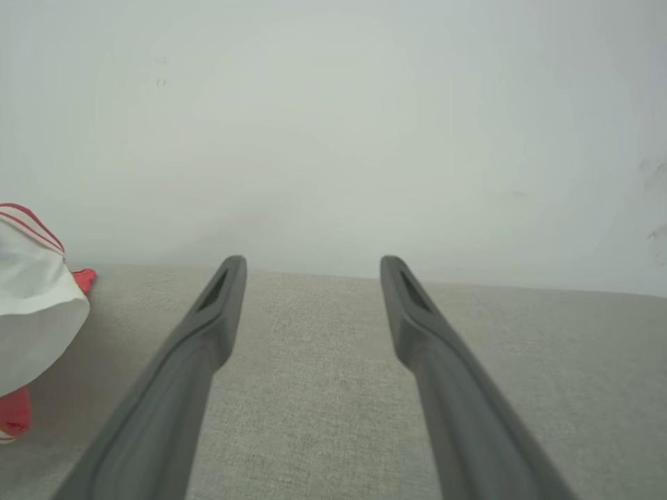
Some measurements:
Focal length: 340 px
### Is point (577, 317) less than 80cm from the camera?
yes

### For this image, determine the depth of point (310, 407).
~24.1cm

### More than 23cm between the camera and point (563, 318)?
yes

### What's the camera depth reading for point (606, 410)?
~24.1cm

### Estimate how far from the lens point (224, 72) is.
~50.4cm

